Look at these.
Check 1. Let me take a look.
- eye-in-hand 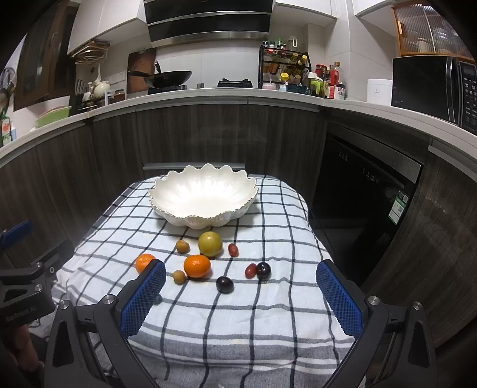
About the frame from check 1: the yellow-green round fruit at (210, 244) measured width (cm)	5
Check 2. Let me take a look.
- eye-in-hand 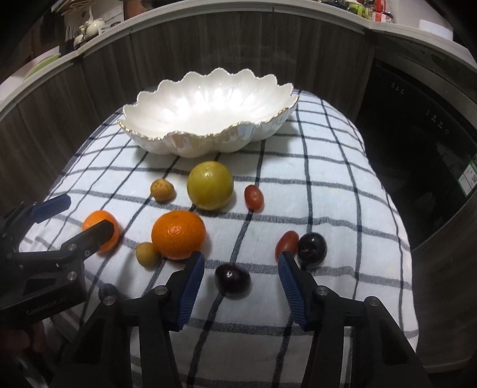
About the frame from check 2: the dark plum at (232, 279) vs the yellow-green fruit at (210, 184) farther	yellow-green fruit
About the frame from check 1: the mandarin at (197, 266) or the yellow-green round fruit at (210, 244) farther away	yellow-green round fruit
